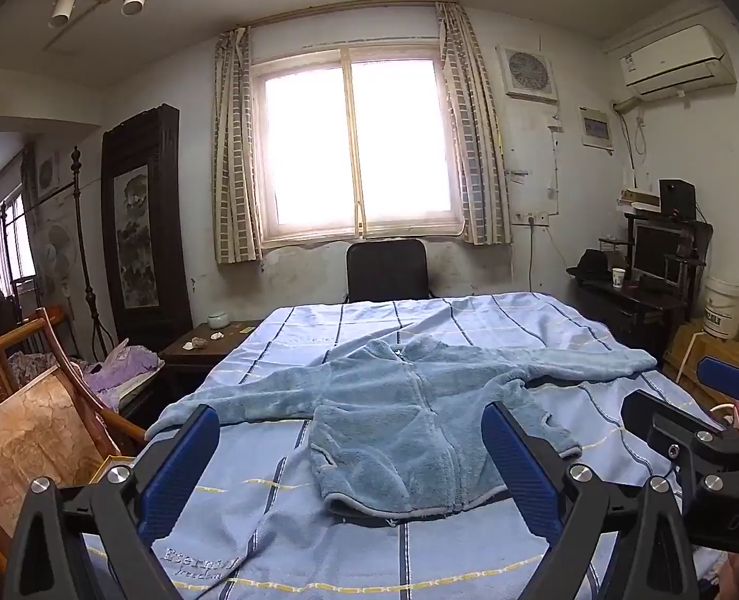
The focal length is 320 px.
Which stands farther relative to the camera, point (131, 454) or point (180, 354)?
point (180, 354)

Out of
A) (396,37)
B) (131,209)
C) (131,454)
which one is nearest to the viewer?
(131,454)

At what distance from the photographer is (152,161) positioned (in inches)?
58.07

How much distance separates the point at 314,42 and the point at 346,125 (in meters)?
0.596

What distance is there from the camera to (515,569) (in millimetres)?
191

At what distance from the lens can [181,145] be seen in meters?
1.603

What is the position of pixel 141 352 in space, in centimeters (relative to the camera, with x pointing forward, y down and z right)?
(144.1, 27.8, -123.8)

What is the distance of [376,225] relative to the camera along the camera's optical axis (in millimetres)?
1745

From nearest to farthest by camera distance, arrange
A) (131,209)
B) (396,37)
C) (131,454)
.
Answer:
1. (131,454)
2. (396,37)
3. (131,209)

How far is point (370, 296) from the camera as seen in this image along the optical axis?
1746 millimetres

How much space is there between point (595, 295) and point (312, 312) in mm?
1415

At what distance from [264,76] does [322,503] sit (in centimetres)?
209.8

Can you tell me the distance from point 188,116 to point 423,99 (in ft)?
4.667

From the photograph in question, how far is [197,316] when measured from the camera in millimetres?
1869

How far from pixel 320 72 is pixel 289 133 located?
0.434 meters

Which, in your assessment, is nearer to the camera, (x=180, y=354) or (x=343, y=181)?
(x=180, y=354)

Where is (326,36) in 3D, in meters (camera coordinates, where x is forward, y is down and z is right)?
(1.426, -1.549, -0.222)

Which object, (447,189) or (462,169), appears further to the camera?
(447,189)

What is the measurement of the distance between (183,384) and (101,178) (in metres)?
1.495

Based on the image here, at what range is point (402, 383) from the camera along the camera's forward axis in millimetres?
524

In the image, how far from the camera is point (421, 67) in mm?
1543

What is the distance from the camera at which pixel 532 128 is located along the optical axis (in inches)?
60.35

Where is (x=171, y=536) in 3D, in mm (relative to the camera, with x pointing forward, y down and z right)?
(227, 250, -207)
